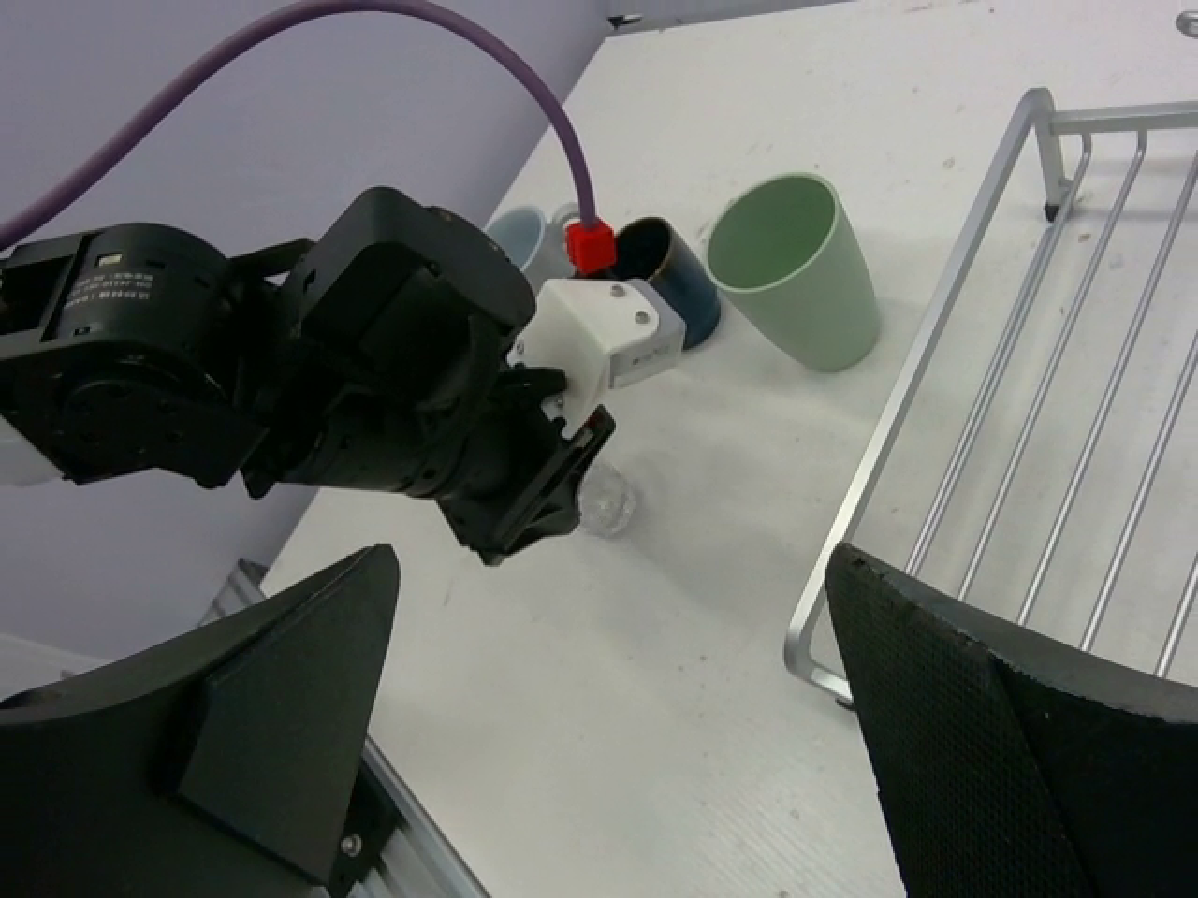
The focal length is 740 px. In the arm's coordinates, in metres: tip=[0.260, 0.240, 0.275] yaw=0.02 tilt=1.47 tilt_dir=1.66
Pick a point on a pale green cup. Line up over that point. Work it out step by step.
Pale green cup: at (783, 253)
Going straight down, the gripper lands at: (946, 760)
Offset right in the picture ≈ -0.011 m
Offset up in the picture ≈ 0.278 m
Picture right, in the arm's axes = (cos(yaw), sin(yaw)) = (cos(0.02), sin(0.02)) = (1.000, 0.020)
Picture up, in the arm's axes = (-sin(yaw), cos(yaw)) = (-0.020, 1.000)
Move = offset right · picture right + offset up · picture up = -0.011 · (1.000, 0.020) + 0.278 · (-0.020, 1.000) = (-0.017, 0.278) m
Goal = tip + move = (0.260, 0.240) + (-0.017, 0.278) = (0.243, 0.518) m
Length of the move = √((-0.017)² + 0.278²) = 0.279 m
Lined up before the move (within 0.02 m)? 0.279 ≥ 0.02, so no
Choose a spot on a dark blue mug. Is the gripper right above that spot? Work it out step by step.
Dark blue mug: at (650, 251)
Going straight down, the gripper lands at: (946, 760)
Offset right in the picture ≈ -0.100 m
Offset up in the picture ≈ 0.333 m
Picture right, in the arm's axes = (cos(yaw), sin(yaw)) = (cos(0.02), sin(0.02)) = (1.000, 0.020)
Picture up, in the arm's axes = (-sin(yaw), cos(yaw)) = (-0.020, 1.000)
Move = offset right · picture right + offset up · picture up = -0.100 · (1.000, 0.020) + 0.333 · (-0.020, 1.000) = (-0.107, 0.331) m
Goal = tip + move = (0.260, 0.240) + (-0.107, 0.331) = (0.153, 0.571) m
Length of the move = √((-0.107)² + 0.331²) = 0.348 m
Lined up (within 0.02 m)? 0.348 ≥ 0.02, so no
